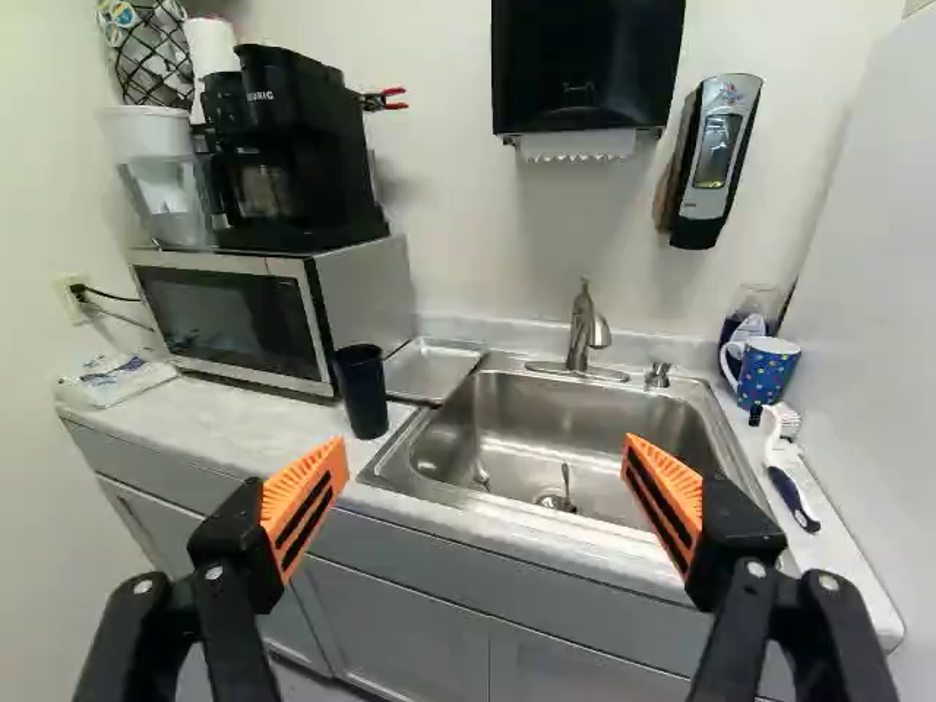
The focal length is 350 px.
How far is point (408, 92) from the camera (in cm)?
83.0
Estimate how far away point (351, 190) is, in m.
0.749
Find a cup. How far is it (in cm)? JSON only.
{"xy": [359, 364], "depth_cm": 60.1}
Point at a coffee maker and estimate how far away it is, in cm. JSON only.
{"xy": [281, 145], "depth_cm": 68.6}
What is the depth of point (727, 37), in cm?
62.1
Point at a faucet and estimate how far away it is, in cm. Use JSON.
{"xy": [593, 332], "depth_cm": 66.4}
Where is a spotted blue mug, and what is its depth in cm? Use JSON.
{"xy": [768, 364], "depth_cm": 67.6}
